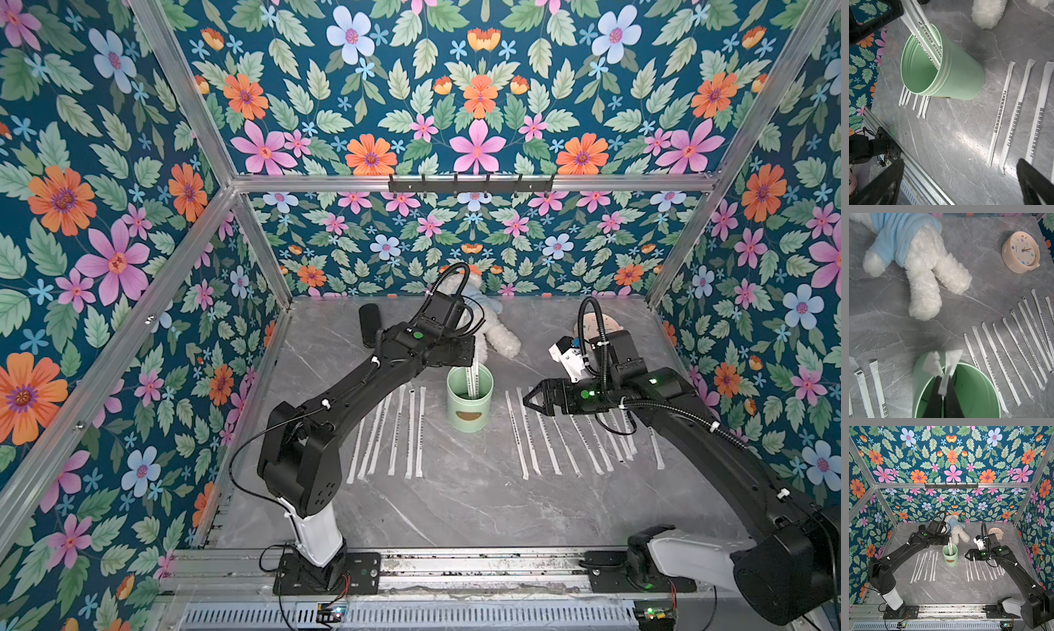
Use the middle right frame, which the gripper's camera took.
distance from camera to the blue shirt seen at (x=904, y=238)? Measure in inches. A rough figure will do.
Roughly 8 inches

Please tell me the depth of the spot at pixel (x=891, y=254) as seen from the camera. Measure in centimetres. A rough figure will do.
Roughly 22 centimetres

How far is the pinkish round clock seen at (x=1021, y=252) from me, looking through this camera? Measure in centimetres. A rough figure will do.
Roughly 40 centimetres

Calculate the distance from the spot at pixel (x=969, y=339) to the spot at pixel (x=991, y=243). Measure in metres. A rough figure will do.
Roughly 0.32 metres

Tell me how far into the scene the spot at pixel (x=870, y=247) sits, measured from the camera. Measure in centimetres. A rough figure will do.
Roughly 21 centimetres

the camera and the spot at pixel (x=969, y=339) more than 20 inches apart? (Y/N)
N

